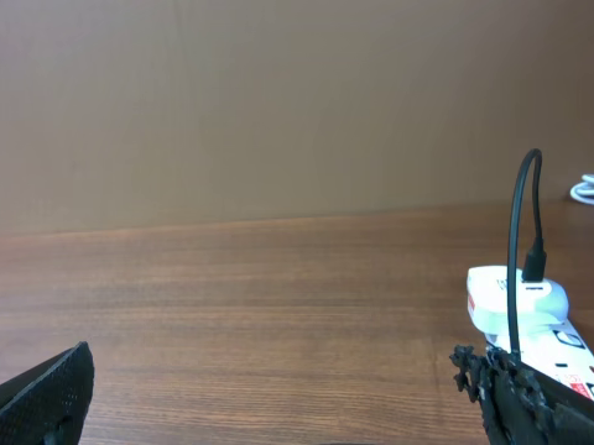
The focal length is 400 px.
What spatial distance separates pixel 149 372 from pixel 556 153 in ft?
1.909

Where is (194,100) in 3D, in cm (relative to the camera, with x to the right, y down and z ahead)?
(-15.1, -18.0, 58.7)

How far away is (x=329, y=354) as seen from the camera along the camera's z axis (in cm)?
36.2

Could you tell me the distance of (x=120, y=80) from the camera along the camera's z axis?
1.926ft

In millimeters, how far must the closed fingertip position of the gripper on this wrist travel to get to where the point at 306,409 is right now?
242

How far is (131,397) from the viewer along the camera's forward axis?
0.342 meters

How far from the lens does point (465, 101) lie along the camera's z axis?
546mm

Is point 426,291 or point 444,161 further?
point 444,161

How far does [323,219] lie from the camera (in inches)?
24.61

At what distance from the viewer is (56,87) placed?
0.603 m

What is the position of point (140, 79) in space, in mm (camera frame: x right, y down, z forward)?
(-231, -211, 582)

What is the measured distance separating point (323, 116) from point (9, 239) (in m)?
0.617

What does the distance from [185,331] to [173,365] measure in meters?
0.047

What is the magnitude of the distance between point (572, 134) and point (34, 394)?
65.3 cm

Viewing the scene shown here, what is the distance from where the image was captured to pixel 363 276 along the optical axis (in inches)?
18.42

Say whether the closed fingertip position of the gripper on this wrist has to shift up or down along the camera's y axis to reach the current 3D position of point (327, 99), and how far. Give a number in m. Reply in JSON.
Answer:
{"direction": "up", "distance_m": 0.208}

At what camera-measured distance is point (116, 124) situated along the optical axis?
0.618m

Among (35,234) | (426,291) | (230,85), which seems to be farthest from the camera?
(35,234)

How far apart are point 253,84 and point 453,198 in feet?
1.115

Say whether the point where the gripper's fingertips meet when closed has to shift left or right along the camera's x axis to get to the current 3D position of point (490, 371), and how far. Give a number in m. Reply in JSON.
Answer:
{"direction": "right", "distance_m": 0.046}

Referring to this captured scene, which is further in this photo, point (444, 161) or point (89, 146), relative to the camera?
point (89, 146)

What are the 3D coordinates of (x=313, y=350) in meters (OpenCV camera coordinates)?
(0.015, 0.117, 0.367)

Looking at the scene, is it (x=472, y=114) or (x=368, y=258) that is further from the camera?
(x=472, y=114)

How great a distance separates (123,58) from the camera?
0.571m

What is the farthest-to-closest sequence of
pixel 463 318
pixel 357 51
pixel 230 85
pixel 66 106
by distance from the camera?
pixel 66 106 > pixel 230 85 > pixel 357 51 > pixel 463 318

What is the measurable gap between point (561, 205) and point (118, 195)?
0.682 metres

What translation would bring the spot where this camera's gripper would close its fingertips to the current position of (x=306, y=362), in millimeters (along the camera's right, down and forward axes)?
(11, 90, 261)
